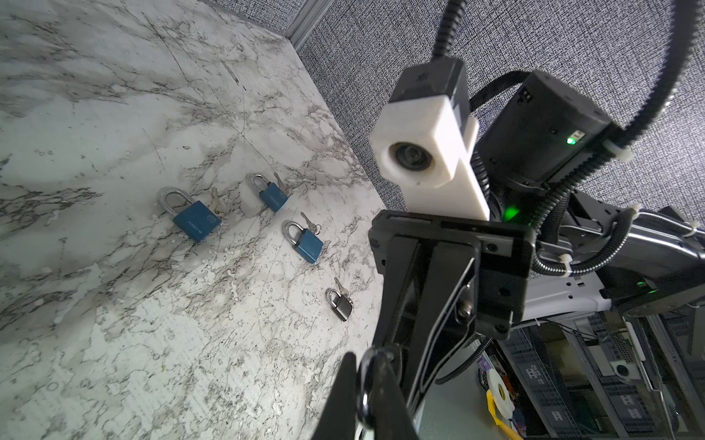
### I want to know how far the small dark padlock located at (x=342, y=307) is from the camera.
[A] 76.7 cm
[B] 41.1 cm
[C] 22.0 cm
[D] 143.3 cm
B

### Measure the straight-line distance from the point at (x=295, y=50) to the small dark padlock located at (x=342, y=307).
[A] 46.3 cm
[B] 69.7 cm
B

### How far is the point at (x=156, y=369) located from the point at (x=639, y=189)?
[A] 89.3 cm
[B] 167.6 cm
A

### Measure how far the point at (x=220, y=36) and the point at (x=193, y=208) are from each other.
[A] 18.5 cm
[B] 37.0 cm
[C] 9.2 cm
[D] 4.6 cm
B

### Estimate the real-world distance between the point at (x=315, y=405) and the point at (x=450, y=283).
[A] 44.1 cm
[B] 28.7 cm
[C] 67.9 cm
B

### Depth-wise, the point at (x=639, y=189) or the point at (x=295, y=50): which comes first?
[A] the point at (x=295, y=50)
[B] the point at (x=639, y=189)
B

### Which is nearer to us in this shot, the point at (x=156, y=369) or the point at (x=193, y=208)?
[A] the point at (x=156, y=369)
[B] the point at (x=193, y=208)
A

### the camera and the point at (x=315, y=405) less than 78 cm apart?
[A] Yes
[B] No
A

